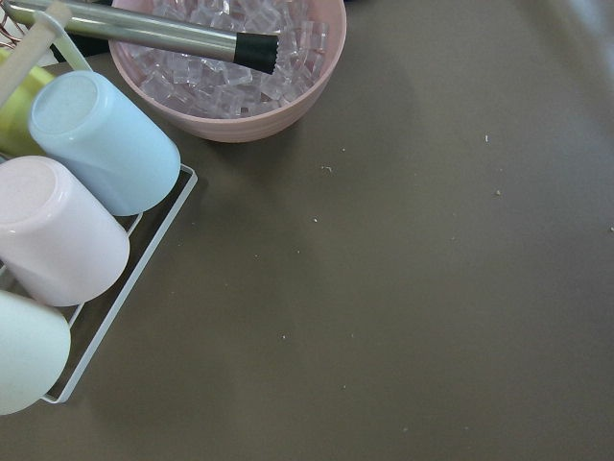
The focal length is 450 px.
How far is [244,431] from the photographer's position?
0.366 meters

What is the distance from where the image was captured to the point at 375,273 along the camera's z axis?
41.0 cm

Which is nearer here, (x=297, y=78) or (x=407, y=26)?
(x=297, y=78)

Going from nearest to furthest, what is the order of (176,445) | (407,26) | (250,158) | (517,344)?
(176,445) < (517,344) < (250,158) < (407,26)

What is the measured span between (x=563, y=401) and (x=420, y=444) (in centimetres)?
13.0

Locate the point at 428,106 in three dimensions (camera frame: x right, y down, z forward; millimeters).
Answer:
(126, -133, 467)

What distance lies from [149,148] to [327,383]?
23.6 cm

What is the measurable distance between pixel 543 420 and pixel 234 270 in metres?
0.295

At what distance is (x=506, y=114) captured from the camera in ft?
1.530

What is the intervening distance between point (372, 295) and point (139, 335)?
0.683 ft

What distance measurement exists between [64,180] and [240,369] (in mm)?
207

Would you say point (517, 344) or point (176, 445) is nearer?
point (176, 445)

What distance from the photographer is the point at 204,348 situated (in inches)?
15.20

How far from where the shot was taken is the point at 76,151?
275mm

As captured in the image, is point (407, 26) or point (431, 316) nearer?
point (431, 316)

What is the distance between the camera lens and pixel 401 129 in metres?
0.458

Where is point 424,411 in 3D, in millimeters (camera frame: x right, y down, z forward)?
(98, 150, 375)

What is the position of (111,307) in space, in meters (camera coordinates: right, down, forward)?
(-0.170, 0.065, 0.387)

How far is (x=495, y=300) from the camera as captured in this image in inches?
15.97

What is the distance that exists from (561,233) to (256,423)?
1.085 ft

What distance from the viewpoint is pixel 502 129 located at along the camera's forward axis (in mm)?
461

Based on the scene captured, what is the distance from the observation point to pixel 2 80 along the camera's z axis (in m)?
0.266

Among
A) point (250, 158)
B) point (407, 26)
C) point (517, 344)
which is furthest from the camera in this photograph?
point (407, 26)
